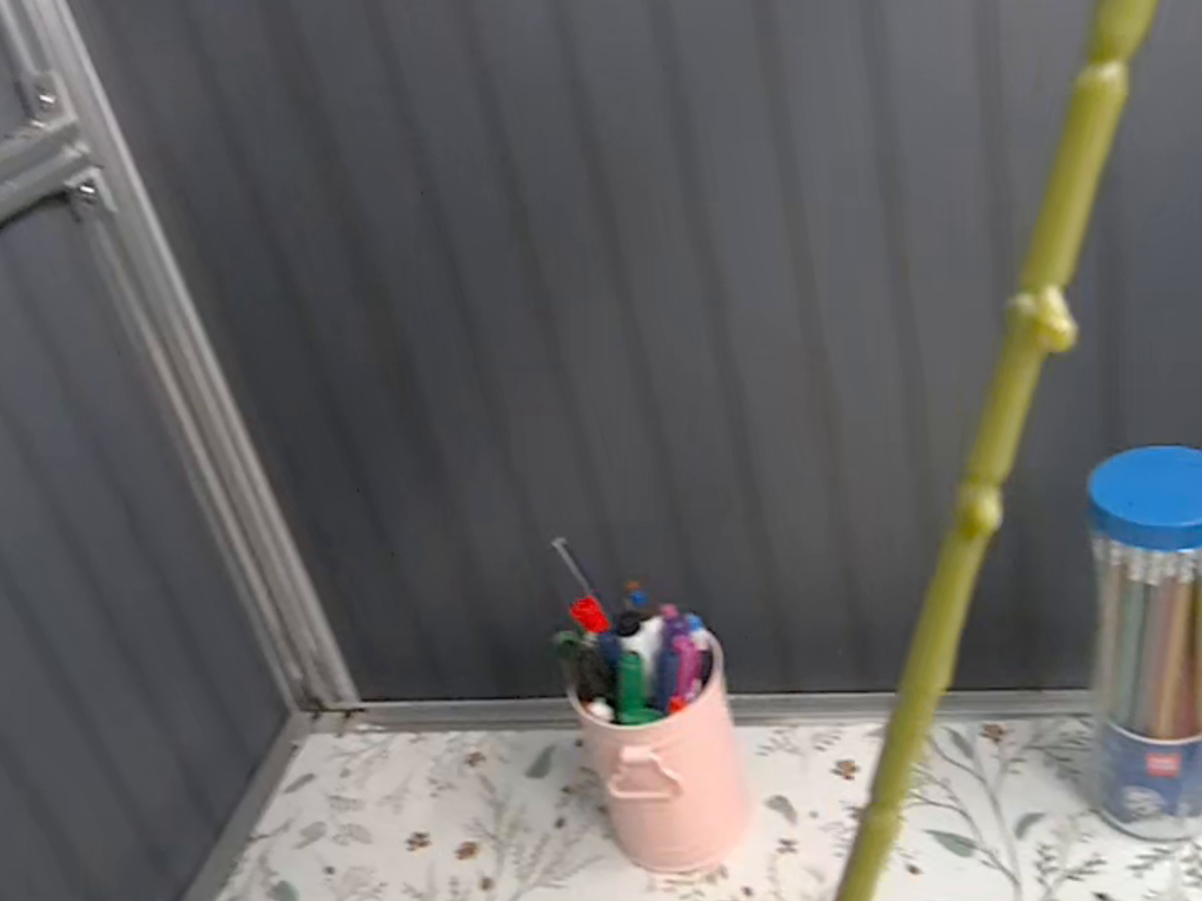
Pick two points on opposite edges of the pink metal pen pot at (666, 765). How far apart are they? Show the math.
Physical size ≈ 8.6 cm
Edges: (598, 780), (739, 743)
Apparent size = √((739 - 598)² + (780 - 743)²) = 146 px
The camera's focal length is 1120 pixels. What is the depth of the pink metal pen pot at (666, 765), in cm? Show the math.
Depth = focal length · physical size / apparent size = 1120 · 8.6 / 146 = 66.0 cm
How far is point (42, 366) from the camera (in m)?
0.71
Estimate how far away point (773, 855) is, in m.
0.69
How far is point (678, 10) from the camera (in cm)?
63.3
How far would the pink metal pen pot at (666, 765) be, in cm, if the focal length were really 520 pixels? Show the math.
Depth = focal length · physical size / apparent size = 520 · 8.6 / 146 = 30.6 cm
